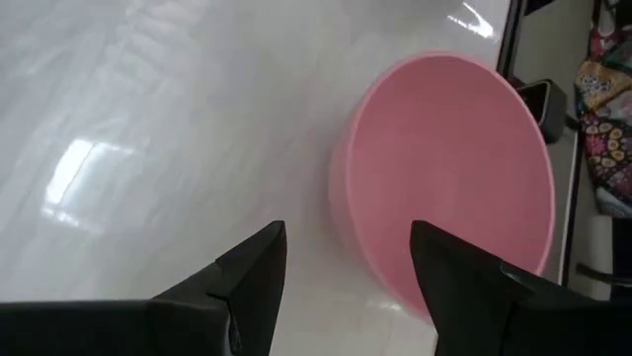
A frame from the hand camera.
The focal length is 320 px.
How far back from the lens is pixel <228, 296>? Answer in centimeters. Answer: Its depth is about 5.9 cm.
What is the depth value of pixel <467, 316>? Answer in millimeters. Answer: I'd estimate 72 mm.
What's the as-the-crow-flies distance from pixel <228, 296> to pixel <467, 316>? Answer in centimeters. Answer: I'd say 5.3 cm.
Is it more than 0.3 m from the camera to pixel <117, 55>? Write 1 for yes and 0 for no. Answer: 0
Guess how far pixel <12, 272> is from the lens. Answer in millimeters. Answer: I'd estimate 159 mm.
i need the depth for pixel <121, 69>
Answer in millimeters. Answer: About 187 mm from the camera.
